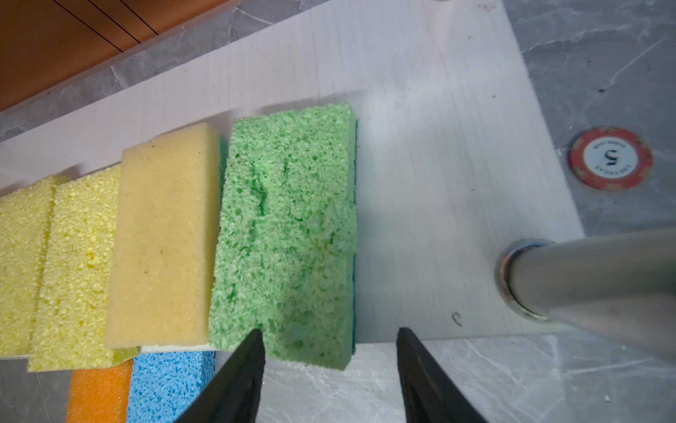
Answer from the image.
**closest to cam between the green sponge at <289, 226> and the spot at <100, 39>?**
The green sponge at <289, 226>.

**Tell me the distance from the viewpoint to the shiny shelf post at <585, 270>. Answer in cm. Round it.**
I'd say 6 centimetres.

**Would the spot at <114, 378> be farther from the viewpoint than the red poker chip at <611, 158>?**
Yes

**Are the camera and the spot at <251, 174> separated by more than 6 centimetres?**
Yes

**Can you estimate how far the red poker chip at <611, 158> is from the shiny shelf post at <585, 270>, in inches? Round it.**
About 6 inches apart.

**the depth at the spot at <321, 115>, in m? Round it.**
The camera is 0.12 metres from the spot at <321, 115>.

